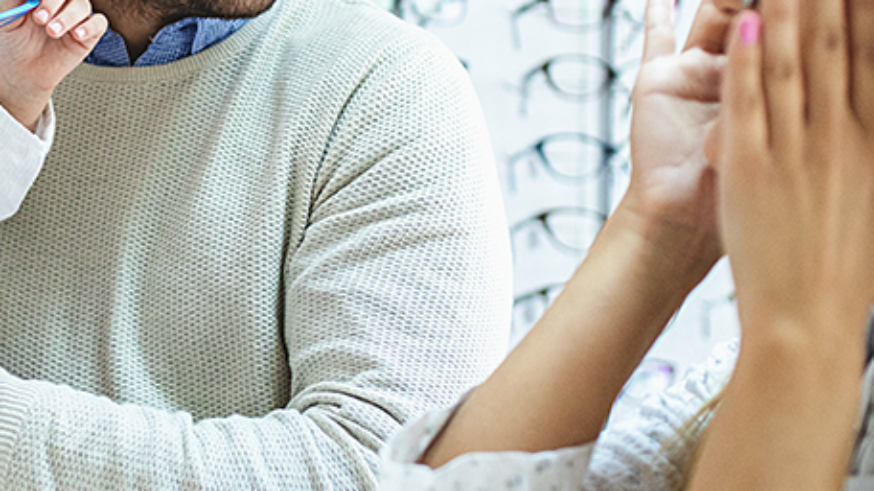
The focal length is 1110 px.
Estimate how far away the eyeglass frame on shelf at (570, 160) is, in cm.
281.8
